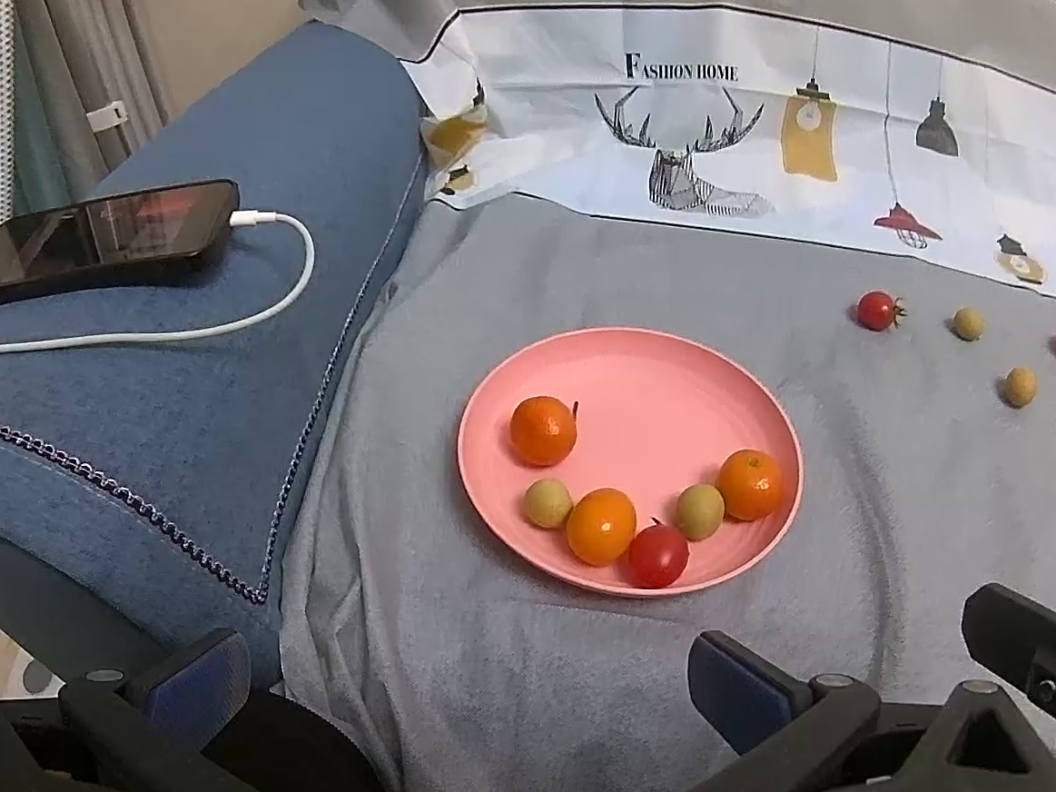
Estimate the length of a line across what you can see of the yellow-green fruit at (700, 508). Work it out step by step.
Real span ≈ 3.0 cm
Endpoints: (700, 484), (700, 540)
Span in pixels = 540 - 484 = 56 px
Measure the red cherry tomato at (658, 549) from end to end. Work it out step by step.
Real span ≈ 3.3 cm
Endpoints: (658, 523), (658, 588)
Span in pixels = 588 - 523 = 65 px
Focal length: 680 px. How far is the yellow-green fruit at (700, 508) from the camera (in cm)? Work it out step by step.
Distance from the camera = focal length × real span / span in pixels = 680 × 3.0 / 56 = 36.4 cm
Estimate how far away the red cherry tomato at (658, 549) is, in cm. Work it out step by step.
Distance from the camera = focal length × real span / span in pixels = 680 × 3.3 / 65 = 34.5 cm
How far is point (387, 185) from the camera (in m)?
0.511
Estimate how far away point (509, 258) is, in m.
0.530
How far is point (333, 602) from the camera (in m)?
0.330
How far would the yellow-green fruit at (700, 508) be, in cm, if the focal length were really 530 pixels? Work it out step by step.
Distance from the camera = focal length × real span / span in pixels = 530 × 3.0 / 56 = 28.4 cm
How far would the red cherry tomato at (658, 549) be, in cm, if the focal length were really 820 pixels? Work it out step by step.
Distance from the camera = focal length × real span / span in pixels = 820 × 3.3 / 65 = 41.6 cm
